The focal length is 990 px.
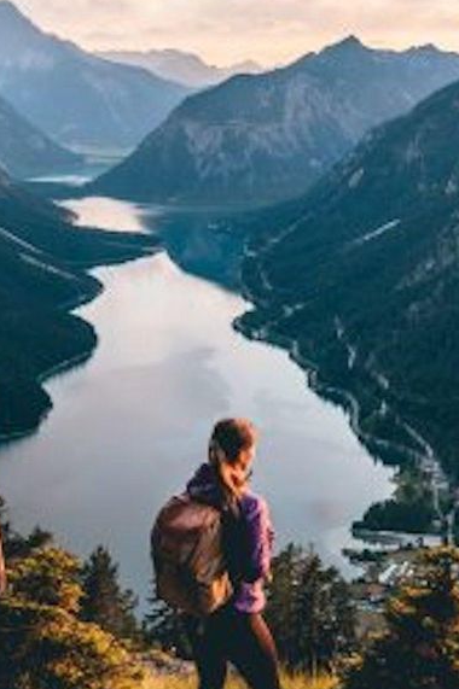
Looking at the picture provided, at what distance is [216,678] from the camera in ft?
24.5

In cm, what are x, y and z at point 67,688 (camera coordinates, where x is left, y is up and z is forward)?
(140, -300, 886)

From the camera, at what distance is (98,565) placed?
2864 inches

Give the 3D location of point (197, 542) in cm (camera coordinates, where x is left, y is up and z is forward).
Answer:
(21, -139, 705)

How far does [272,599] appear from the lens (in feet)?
213

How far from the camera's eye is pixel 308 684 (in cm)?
1051

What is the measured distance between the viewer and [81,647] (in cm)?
902

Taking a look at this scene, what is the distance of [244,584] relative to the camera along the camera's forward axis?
729 centimetres

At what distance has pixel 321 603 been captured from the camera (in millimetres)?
68393

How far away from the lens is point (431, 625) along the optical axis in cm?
690

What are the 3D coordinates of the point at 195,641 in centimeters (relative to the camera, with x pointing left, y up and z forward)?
(25, -226, 763)

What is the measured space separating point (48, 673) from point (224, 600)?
7.76 feet

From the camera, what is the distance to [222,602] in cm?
727
